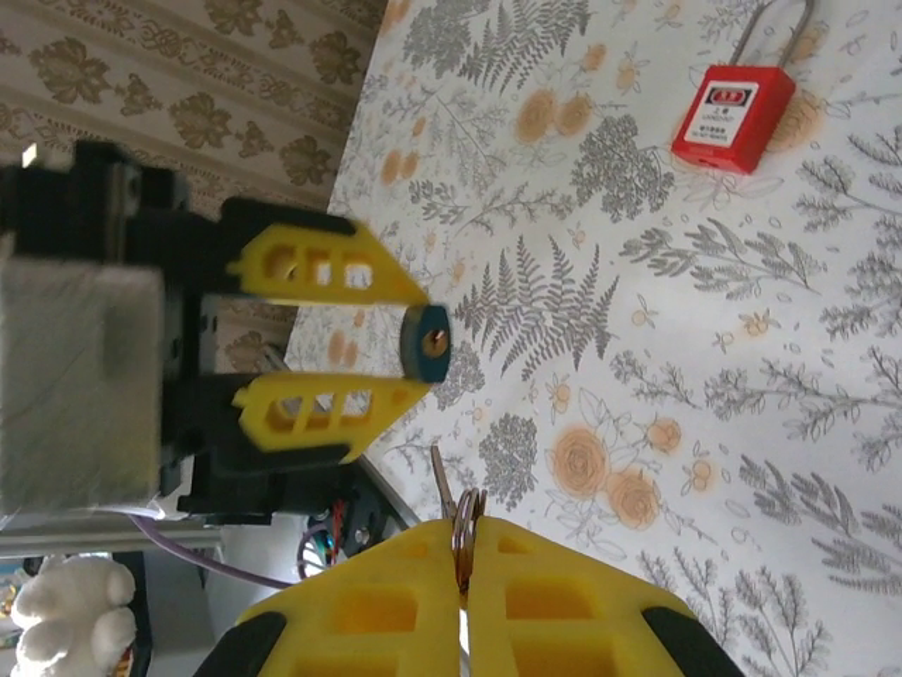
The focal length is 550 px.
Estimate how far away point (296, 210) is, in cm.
15.9
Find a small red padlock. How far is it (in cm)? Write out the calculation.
Position in the image: (740, 102)
Endpoints: (720, 66), (790, 101)
Size in the image = √((790 - 720)² + (101 - 66)²) = 78 px
True size ≈ 3.7 cm
Depth = focal length × true size / size in the image = 550 × 3.7 / 78 = 26.1 cm
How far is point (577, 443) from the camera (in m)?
0.33
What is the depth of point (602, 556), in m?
0.30
